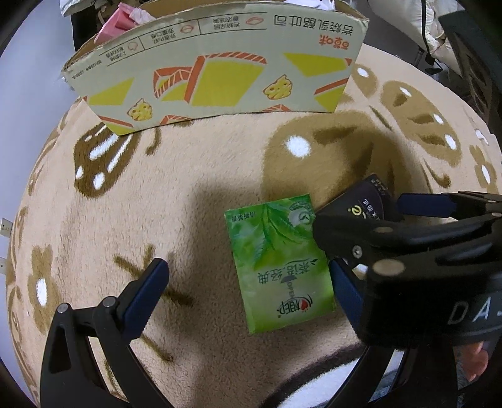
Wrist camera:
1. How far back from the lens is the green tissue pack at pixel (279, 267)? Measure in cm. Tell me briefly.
Measured from the camera, the green tissue pack at pixel (279, 267) is 9.9 centimeters away.
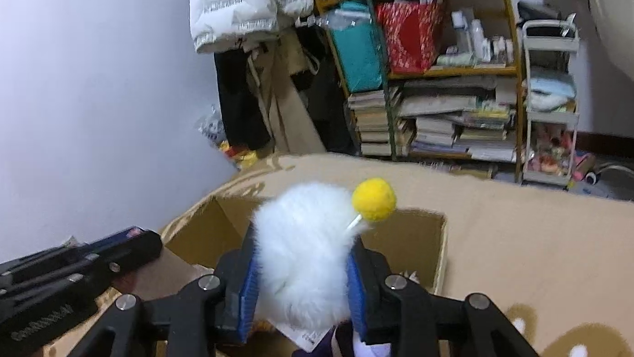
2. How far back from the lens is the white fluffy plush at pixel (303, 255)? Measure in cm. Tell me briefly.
Measured from the camera, the white fluffy plush at pixel (303, 255) is 9.6 centimeters away.
